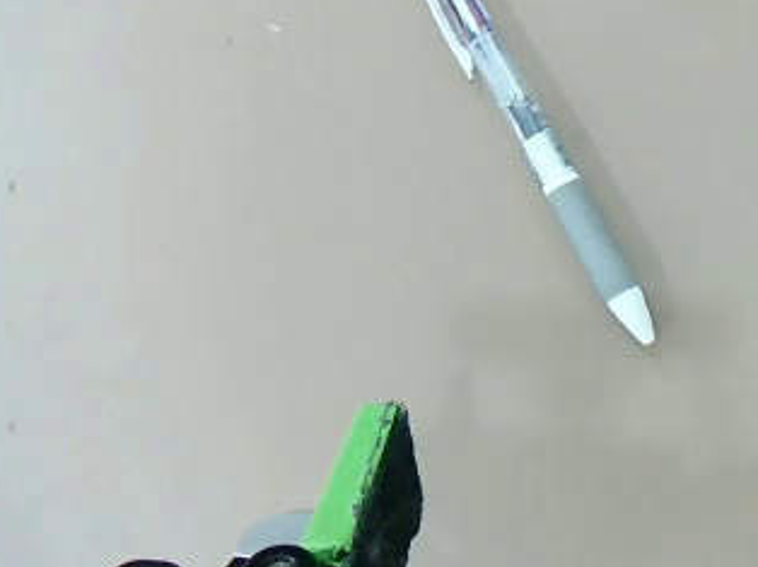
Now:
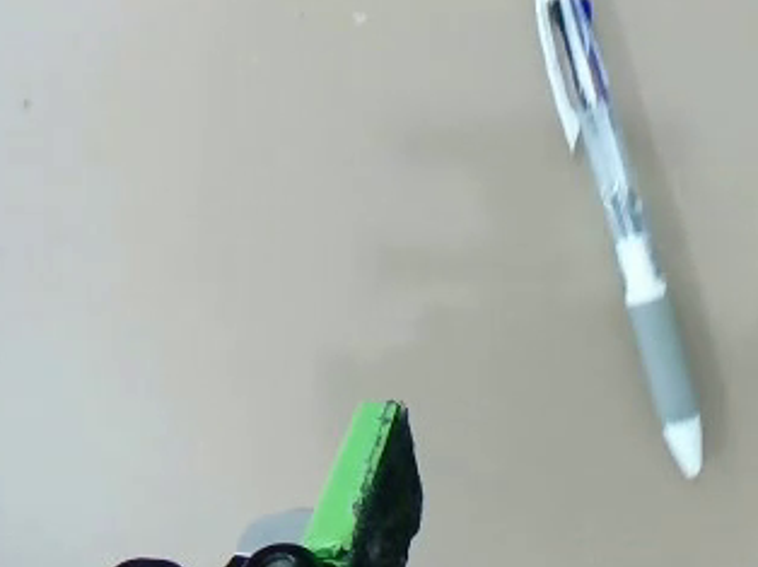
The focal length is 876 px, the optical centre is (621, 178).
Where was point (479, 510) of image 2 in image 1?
[461, 444]
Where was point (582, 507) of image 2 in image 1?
[556, 415]
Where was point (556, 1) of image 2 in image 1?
out of view
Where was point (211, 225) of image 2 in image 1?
[181, 240]
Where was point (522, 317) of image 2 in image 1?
[460, 242]
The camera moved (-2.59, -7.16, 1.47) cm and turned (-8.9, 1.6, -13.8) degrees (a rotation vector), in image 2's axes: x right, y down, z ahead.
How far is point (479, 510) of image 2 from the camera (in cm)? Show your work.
In image 1: (461, 444)
Lens distortion: too large to triangulate
Estimated depth: about 24.2 cm
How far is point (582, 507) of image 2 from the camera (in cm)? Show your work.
In image 1: (556, 415)
Lens distortion: too large to triangulate
Estimated depth: about 23.9 cm
